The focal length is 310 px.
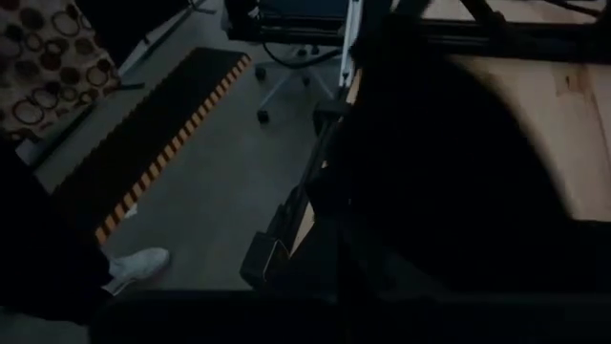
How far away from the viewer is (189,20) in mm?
2475

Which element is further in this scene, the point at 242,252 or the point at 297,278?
the point at 242,252

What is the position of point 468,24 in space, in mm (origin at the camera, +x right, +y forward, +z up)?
(270, 514, 250)

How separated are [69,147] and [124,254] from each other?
0.864 metres

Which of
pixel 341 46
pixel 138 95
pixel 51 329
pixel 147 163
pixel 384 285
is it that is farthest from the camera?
pixel 138 95

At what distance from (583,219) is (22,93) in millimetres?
2262

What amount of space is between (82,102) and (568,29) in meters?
2.303

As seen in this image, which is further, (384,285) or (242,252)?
(242,252)

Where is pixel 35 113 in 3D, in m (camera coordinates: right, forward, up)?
(-1.499, 1.696, 0.334)

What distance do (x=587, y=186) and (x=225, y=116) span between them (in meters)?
1.651

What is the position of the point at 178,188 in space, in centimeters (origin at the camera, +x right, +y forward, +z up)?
(-62.5, 150.2, -7.3)

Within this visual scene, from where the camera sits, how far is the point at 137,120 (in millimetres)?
1793

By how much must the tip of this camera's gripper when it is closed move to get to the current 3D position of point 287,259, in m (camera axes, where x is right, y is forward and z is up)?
(-0.030, 0.217, -0.072)

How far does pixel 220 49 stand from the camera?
216.9 centimetres

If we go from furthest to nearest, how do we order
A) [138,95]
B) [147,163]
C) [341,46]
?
[138,95] → [147,163] → [341,46]

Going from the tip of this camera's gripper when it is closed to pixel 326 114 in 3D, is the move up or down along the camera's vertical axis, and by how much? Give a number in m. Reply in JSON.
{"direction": "up", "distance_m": 0.108}

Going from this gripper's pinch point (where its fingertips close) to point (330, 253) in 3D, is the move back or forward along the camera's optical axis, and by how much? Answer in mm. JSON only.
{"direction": "back", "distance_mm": 34}

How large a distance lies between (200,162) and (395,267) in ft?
5.302

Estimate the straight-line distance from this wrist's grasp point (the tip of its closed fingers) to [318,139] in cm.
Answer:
34.3

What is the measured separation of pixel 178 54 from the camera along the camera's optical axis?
2.196 m

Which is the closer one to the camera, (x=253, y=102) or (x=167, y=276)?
(x=167, y=276)

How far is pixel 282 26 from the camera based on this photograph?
1.963 feet

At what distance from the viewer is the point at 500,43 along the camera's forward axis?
49.0 cm

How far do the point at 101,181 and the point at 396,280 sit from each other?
1.818 metres

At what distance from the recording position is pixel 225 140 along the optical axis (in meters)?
1.648

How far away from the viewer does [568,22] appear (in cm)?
51.9

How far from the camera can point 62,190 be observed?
1.540 meters
